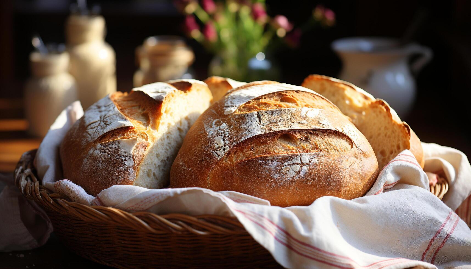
### How far does the woven basket rim at (133, 218) lie from the point of view of this shot? Answer in centimetres.
74.3 cm

### How far does the camera sit from the white ceramic pitcher at (383, 68)? Answer in centimetres.
114.4 cm

### How far off is the crusty bread loaf at (276, 147) from whoever took this picture? Answer in centimetres.
80.3 cm

### how far between the woven basket rim at (133, 218) and the pitcher handle at (421, 58)
Answer in centimetres.
64.6 cm

### Report the depth value at the pitcher handle at (421, 58). Answer in centimetres.
116.3 cm

